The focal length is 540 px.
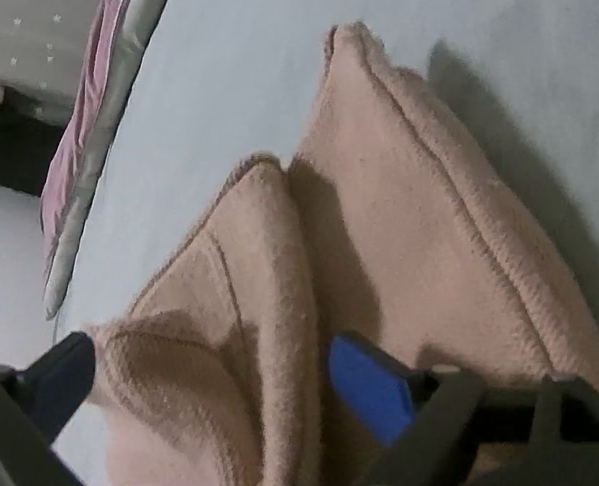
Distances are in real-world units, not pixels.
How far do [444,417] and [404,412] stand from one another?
0.02m

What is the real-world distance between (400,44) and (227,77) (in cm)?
25.9

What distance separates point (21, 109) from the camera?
250.5cm

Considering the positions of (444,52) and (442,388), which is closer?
(442,388)

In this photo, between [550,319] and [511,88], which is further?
[511,88]

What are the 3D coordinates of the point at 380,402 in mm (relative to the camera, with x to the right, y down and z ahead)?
(17, 32, 105)

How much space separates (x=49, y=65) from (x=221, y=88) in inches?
90.68

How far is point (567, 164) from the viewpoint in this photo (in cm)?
14.7

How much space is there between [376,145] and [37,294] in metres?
2.52

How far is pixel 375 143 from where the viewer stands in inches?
6.16

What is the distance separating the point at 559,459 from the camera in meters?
0.06

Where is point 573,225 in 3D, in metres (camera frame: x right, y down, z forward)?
(0.081, -0.004, 0.142)

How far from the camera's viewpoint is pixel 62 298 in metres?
1.50

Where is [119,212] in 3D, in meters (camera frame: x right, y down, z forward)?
(-0.296, -0.049, 0.846)

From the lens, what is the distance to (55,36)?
2226 millimetres

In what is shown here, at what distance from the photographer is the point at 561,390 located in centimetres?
8.3

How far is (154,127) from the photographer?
0.72 meters

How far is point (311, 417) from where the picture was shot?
0.493 ft

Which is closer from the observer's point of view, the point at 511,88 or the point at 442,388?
the point at 442,388

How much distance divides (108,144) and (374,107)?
1.13 metres

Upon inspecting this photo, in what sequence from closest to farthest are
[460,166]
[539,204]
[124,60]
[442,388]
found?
[442,388]
[460,166]
[539,204]
[124,60]

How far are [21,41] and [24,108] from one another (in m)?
0.43

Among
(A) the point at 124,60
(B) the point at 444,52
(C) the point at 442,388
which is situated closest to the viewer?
(C) the point at 442,388
